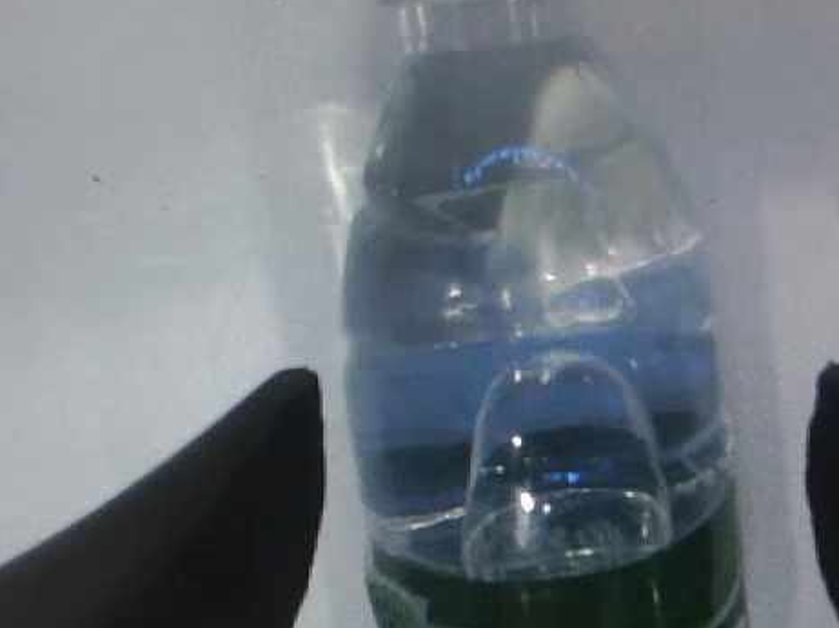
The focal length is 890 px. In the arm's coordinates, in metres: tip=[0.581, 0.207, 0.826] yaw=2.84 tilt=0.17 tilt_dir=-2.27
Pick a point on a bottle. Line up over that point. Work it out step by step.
Bottle: at (543, 441)
Spot straight below the gripper: (567, 428)
Error right in the picture ≈ -0.004 m
Error up in the picture ≈ -0.002 m
Picture right, in the arm's axes = (cos(yaw), sin(yaw)) = (cos(2.84), sin(2.84)) = (-0.955, 0.297)
Picture up, in the arm's axes = (-sin(yaw), cos(yaw)) = (-0.297, -0.955)
Move = error right × picture right + error up × picture up = -0.004 × (-0.955, 0.297) + (-0.002) × (-0.297, -0.955) = (0.004, 0.001) m
Target = tip + move = (0.581, 0.207) + (0.004, 0.001) = (0.585, 0.208) m
Distance to move = √(0.004² + 0.001²) = 0.004 m
Already lined up (within 0.02 m)? 0.004 < 0.02, so yes
